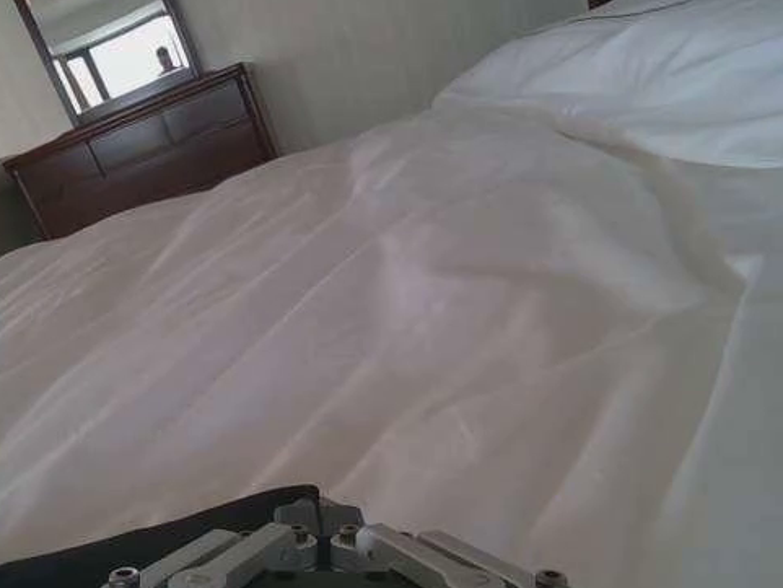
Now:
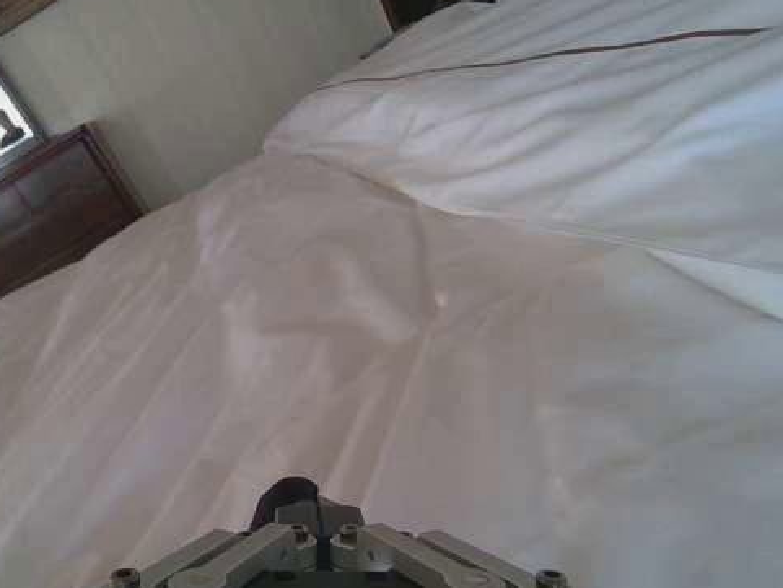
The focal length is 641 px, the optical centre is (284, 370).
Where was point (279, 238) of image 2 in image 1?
[461, 176]
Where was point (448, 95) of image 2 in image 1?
[750, 14]
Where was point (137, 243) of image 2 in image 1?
[277, 175]
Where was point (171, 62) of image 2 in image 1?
[343, 15]
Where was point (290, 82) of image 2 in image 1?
[463, 57]
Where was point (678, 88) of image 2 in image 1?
out of view
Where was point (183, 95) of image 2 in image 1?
[347, 52]
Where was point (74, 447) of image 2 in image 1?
[166, 365]
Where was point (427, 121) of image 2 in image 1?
[702, 52]
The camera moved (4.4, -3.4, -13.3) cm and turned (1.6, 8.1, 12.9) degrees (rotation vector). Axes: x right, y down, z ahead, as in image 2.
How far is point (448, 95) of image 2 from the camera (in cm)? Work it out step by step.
Match in image 1: (750, 14)
Lens distortion: small
With the camera's turn undone = (750, 14) rotated by (-1.6, -8.1, -12.9) degrees = (541, -13)
Parallax in y = -13 - 95 = -108 px
Pixels from centre = -13 - 370 = -383 px
Depth = (focal length · move down - pixels from centre · move ahead) / parallax = (641 · (-3.4) - (-383) · (-13.3)) / (-108) = (-2179.4 - 5093.9) / (-108) = -7273.3 / (-108) = 67.3 cm
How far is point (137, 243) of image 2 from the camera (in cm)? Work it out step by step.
Match in image 1: (277, 175)
Lens distortion: small
With the camera's turn undone = (277, 175) rotated by (-1.6, -8.1, -12.9) degrees = (145, 208)
Parallax in y = 208 - 243 = -35 px
Pixels from centre = 208 - 370 = -162 px
Depth = (focal length · move down - pixels from centre · move ahead) / parallax = (641 · (-3.4) - (-162) · (-13.3)) / (-35) = (-2179.4 - 2154.6) / (-35) = -4334 / (-35) = 123.8 cm
